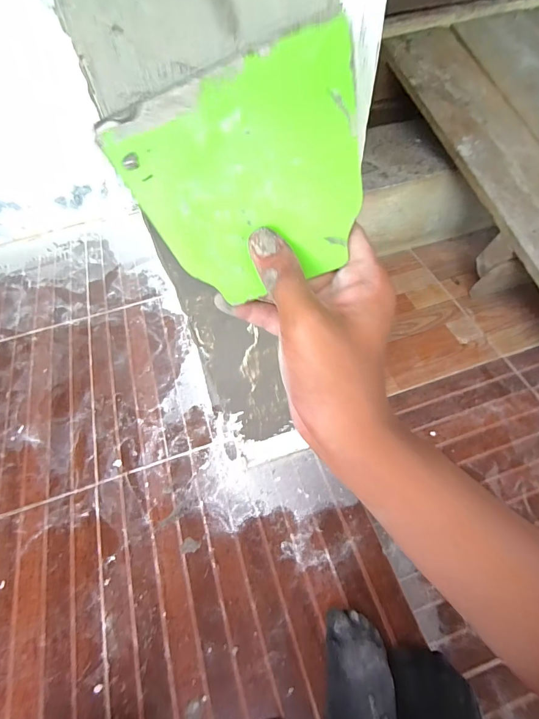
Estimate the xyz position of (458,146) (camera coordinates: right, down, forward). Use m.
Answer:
(0.378, -0.426, 0.729)

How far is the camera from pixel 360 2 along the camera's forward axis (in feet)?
0.590

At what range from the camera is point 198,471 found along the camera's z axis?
0.605 m

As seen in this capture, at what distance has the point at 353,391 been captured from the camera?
0.177 metres

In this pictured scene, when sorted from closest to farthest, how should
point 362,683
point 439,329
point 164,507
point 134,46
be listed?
point 134,46 < point 362,683 < point 164,507 < point 439,329

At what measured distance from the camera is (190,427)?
0.653 metres

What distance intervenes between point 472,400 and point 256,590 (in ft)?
1.652

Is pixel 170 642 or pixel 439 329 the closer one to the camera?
pixel 170 642

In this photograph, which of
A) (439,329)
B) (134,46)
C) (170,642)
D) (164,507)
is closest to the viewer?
(134,46)

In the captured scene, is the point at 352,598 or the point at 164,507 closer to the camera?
the point at 352,598

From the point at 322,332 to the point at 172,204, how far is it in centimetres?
10.5

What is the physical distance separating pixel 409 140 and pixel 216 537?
3.177ft

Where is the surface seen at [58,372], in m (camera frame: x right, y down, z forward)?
(-0.433, 0.027, 0.755)

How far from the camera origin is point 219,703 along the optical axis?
0.433m

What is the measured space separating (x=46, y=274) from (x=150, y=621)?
84.1 cm

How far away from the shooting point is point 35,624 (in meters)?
0.495

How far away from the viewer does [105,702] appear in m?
0.442

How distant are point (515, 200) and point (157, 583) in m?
0.897

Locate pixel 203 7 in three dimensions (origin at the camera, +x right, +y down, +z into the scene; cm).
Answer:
(-2.9, -15.5, 16.4)

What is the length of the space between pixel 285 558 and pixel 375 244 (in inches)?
27.29

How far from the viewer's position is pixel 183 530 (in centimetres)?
55.0

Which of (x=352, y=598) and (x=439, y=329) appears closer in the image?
(x=352, y=598)

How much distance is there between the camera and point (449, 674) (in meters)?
0.415
